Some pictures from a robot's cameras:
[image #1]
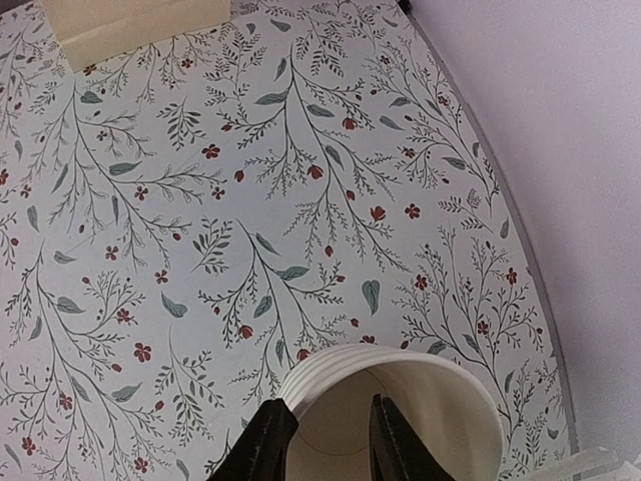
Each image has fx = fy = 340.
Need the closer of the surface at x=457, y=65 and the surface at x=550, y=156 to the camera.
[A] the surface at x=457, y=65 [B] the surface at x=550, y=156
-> B
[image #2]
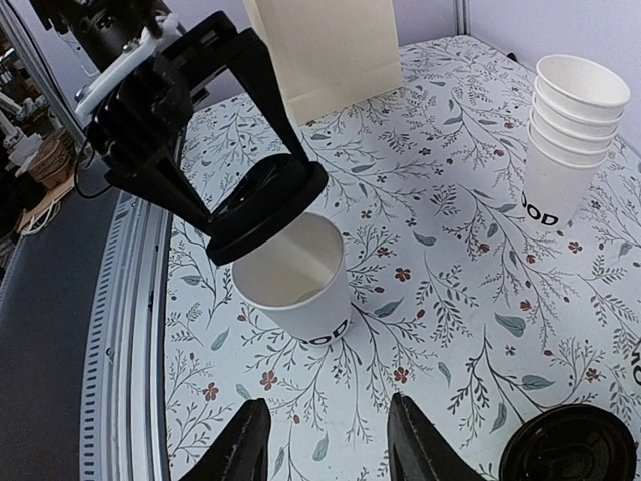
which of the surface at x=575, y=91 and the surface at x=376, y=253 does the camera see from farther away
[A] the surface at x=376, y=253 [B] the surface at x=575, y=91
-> A
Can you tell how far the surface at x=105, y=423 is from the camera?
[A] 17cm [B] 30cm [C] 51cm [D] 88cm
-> B
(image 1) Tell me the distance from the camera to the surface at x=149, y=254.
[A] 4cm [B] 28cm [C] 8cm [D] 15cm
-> B
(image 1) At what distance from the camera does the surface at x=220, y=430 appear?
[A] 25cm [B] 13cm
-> A
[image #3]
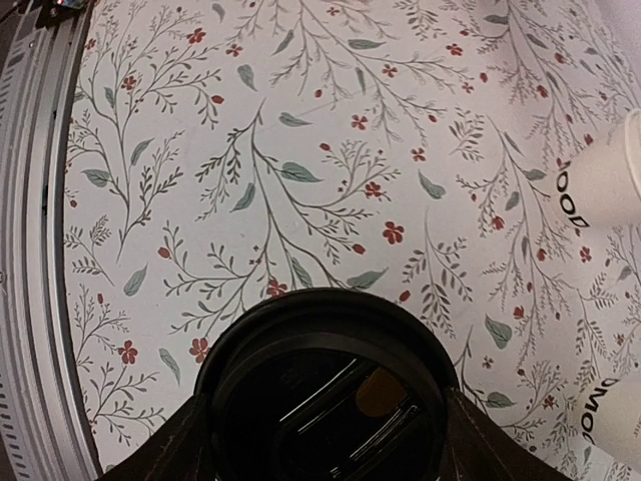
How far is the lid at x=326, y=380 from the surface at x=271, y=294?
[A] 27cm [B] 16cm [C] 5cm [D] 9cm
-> B
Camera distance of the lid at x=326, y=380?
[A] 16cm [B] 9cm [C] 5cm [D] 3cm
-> B
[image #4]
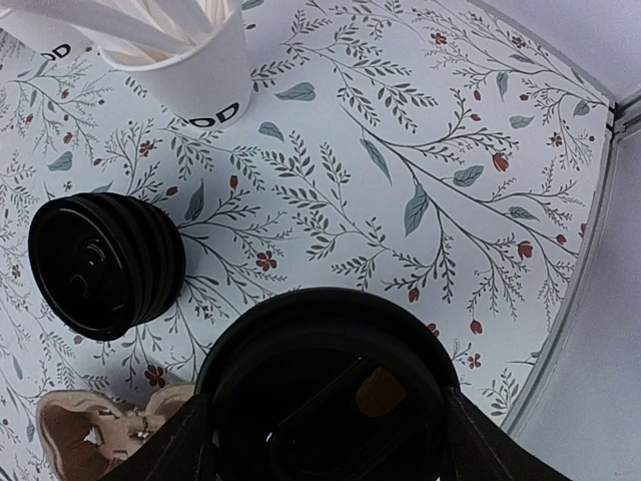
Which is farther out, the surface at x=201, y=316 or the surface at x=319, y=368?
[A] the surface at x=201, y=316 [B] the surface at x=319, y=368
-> A
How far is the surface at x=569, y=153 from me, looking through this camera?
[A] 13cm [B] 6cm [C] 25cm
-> C
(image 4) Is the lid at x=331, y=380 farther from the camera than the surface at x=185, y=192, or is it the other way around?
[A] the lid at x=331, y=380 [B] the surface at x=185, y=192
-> B
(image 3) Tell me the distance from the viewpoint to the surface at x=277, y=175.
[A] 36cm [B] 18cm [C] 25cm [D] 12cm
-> C
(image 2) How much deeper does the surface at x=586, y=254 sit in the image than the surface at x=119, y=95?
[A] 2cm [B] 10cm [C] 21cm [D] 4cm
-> C
